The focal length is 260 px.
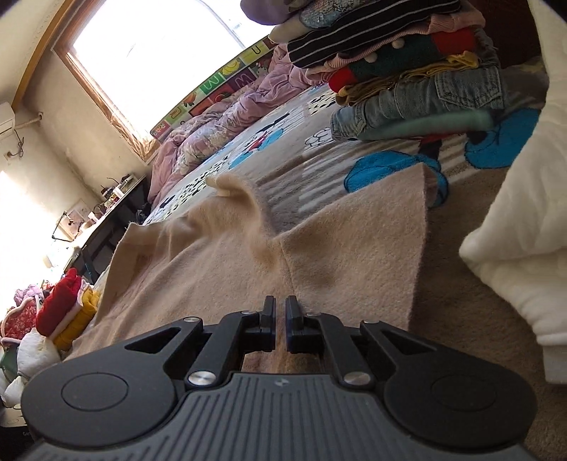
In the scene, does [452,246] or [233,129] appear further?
[233,129]

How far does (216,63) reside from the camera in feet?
4.695

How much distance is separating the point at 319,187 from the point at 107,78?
2172 millimetres

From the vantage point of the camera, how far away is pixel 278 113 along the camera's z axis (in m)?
1.029

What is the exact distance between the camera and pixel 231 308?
206mm

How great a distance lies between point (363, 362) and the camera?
0.207 ft

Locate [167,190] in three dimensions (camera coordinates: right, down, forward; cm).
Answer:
(-67.6, -29.1, 146.6)

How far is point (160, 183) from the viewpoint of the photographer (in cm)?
161.0

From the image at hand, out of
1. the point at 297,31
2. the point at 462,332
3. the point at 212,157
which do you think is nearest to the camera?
the point at 462,332

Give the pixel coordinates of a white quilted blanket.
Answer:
(524, 231)

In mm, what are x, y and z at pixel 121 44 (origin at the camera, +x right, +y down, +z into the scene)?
(-1182, -1440, 1284)

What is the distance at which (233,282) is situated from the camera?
0.233 meters

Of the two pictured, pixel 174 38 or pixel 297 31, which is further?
pixel 174 38

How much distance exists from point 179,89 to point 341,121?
1.729m

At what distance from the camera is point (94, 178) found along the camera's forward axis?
6.447 ft

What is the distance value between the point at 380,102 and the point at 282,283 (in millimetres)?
206

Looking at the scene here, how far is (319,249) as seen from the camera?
0.582 feet

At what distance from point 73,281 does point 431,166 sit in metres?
0.848
